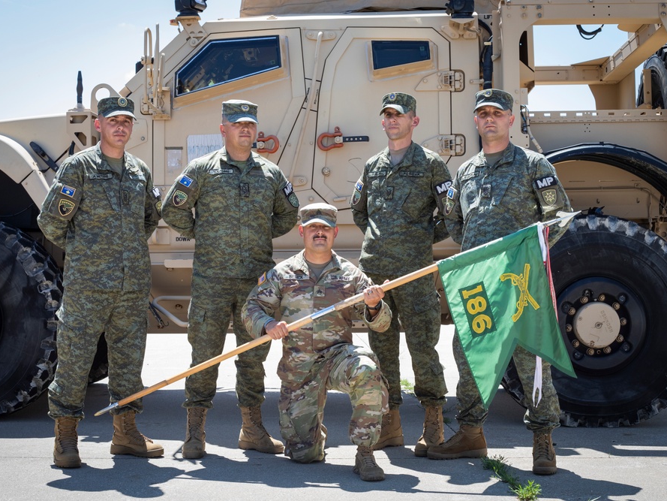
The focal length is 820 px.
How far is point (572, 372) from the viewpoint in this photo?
142 inches

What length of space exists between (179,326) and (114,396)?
97 centimetres

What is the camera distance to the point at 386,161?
456 cm

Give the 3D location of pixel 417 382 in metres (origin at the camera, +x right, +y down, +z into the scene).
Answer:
(0.46, 0.72, 4.48)

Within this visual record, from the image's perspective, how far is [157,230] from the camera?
5265 millimetres

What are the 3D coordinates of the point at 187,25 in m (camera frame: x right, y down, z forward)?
(-0.93, -1.44, 5.23)

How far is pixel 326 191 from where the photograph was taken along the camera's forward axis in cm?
520

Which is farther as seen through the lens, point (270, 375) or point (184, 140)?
point (270, 375)

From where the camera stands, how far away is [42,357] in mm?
4964

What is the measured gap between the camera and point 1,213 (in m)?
5.54

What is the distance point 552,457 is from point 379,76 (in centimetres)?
253

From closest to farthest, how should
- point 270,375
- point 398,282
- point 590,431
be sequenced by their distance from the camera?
point 398,282 → point 590,431 → point 270,375

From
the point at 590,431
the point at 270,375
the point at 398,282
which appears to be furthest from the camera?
the point at 270,375

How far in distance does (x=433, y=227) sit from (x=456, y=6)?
146 centimetres

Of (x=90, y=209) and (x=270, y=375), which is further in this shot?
(x=270, y=375)

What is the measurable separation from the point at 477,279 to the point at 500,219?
0.39 metres

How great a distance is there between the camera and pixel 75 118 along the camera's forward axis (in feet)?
17.5

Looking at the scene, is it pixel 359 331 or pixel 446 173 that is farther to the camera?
pixel 359 331

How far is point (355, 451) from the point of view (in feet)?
14.6

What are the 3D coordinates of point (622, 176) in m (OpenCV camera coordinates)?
(1.89, -0.49, 5.42)

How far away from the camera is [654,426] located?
503 cm

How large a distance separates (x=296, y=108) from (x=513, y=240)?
6.16 ft

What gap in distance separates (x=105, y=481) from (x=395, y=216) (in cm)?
201
